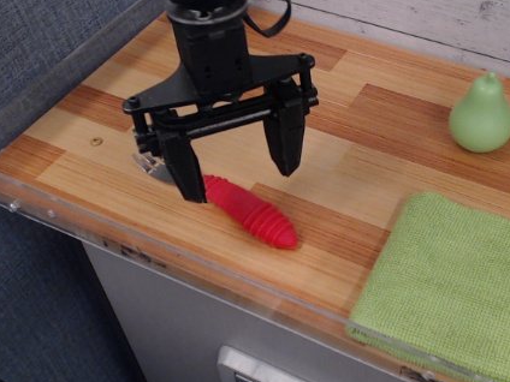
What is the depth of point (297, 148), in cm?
41.1
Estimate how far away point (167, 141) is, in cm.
37.5
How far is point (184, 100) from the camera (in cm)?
37.0
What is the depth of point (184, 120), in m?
0.39
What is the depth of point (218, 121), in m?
0.39
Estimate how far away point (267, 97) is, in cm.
40.1
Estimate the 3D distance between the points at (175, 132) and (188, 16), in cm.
6.4
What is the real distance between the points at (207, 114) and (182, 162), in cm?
2.9
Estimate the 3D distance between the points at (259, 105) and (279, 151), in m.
0.04
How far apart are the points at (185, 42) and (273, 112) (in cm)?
6.1
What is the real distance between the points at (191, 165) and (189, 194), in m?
0.02
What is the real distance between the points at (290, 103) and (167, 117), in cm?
6.4
